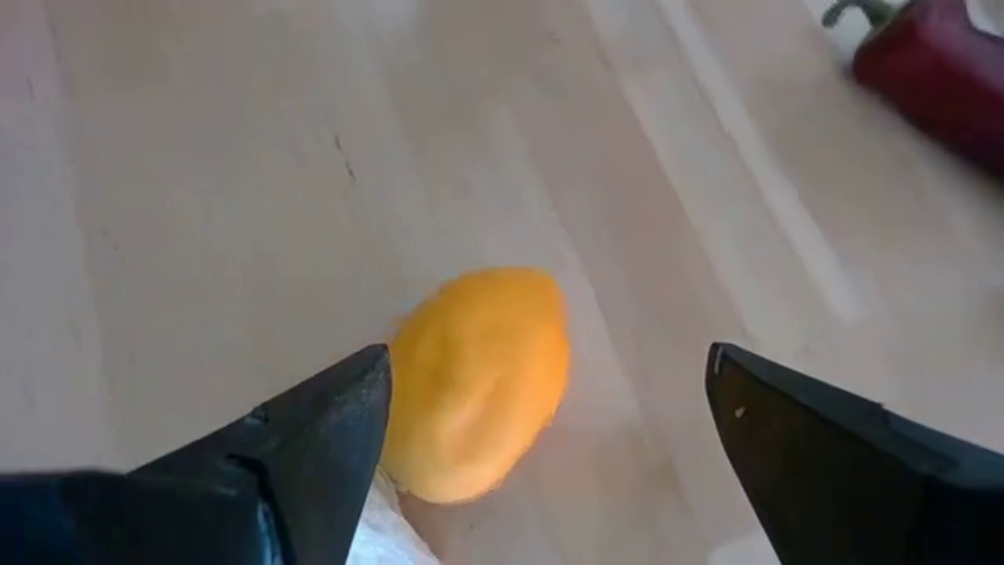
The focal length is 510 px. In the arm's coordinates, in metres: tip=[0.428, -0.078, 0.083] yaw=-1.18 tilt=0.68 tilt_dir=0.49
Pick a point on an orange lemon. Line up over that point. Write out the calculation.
Orange lemon: pixel (476, 382)
Going straight down, the gripper lands at: (547, 387)
Gap right in the image ≈ -0.020 m
Gap up in the image ≈ 0.001 m
Image right, in the arm's axes = (cos(yaw), sin(yaw)) = (cos(-1.18), sin(-1.18)) = (0.381, -0.925)
Image up, in the arm's axes = (-sin(yaw), cos(yaw)) = (0.925, 0.381)
Move = gap right * image right + gap up * image up = -0.020 * (0.381, -0.925) + 0.001 * (0.925, 0.381) = (-0.007, 0.019) m
New position = tip + move = (0.428, -0.078) + (-0.007, 0.019) = (0.421, -0.059) m
Distance to move = sqrt((-0.007)^2 + 0.019^2) = 0.02025 m
Already lined up (within 0.02 m)? 0.02025 >= 0.02, so no
